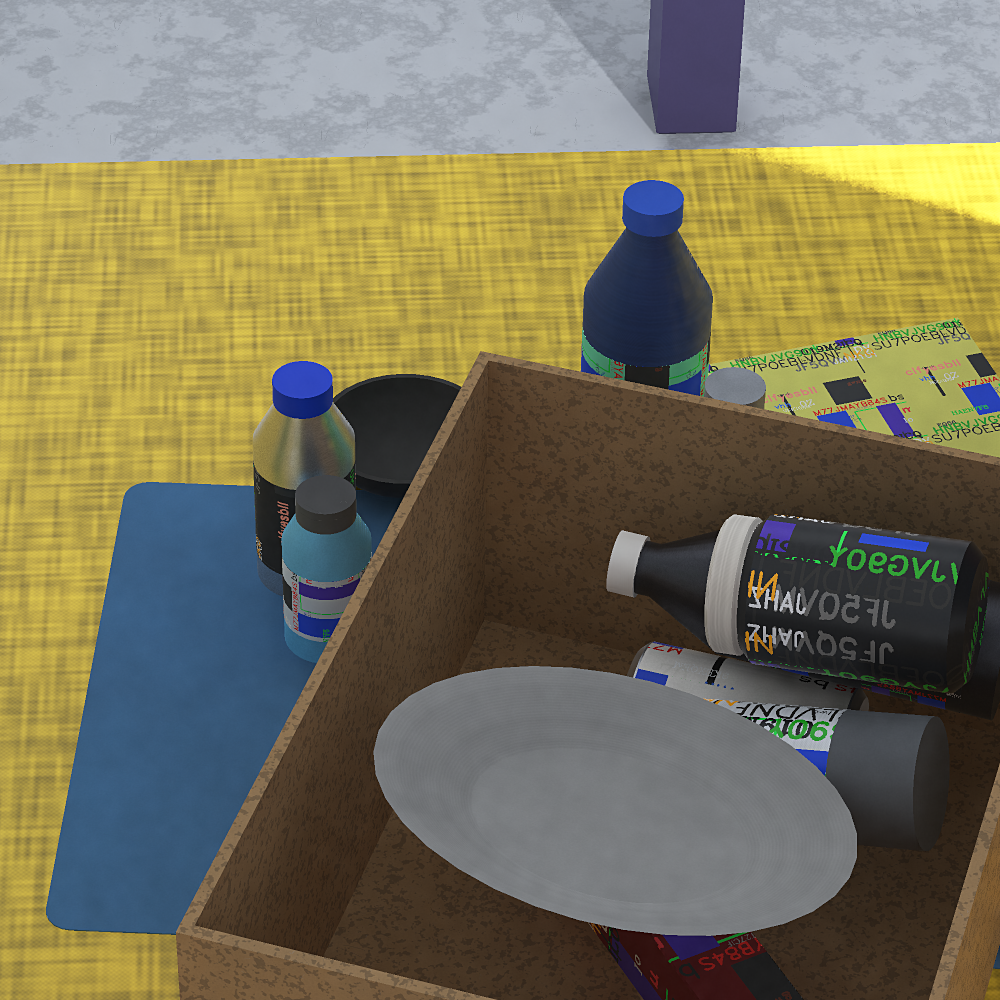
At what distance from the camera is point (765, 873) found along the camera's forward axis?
1526mm

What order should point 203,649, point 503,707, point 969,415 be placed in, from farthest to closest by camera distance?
point 969,415
point 203,649
point 503,707

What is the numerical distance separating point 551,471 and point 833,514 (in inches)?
5.54

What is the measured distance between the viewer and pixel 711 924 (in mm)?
1466

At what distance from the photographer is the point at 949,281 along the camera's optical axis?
2077 mm

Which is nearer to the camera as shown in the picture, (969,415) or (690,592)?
(690,592)

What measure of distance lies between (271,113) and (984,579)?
68.49 inches

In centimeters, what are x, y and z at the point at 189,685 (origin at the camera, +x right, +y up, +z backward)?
(-15.5, -9.2, -180.7)

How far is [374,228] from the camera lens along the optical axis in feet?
6.916

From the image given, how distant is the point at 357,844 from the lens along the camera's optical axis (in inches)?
66.30

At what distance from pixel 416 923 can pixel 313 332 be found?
459 millimetres

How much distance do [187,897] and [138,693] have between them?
0.143m

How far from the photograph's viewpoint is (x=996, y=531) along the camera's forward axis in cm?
170.6

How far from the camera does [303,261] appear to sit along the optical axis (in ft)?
6.832

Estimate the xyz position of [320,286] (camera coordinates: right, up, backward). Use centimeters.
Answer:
(-10.2, 12.2, -206.4)

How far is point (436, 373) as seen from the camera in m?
2.004

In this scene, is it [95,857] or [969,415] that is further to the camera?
[969,415]
